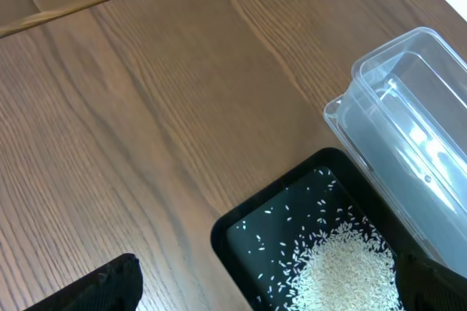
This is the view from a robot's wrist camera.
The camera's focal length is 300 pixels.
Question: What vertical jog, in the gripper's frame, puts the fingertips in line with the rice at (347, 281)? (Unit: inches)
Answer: down by 7.8

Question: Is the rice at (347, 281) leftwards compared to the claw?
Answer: no

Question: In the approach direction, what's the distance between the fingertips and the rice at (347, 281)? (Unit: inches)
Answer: 6.9

